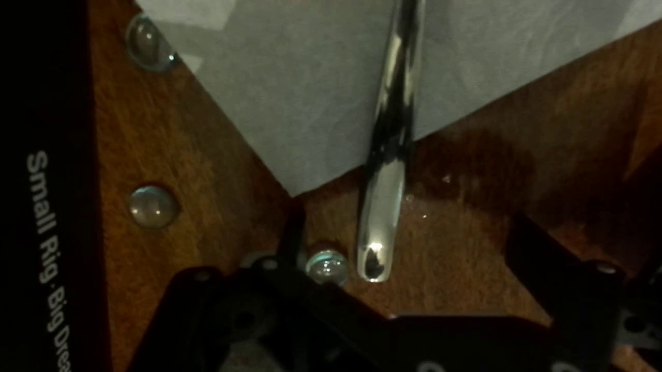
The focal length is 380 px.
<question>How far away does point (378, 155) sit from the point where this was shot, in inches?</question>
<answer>Approx. 5.2 in</answer>
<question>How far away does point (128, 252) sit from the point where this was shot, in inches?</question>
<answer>Approx. 6.3 in</answer>
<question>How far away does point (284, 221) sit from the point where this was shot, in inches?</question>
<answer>Approx. 6.1 in</answer>
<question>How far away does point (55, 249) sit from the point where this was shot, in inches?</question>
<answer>Approx. 4.9 in</answer>
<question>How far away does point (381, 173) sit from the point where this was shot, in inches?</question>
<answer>Approx. 5.3 in</answer>
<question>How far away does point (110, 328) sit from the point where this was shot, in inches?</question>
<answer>Approx. 7.1 in</answer>
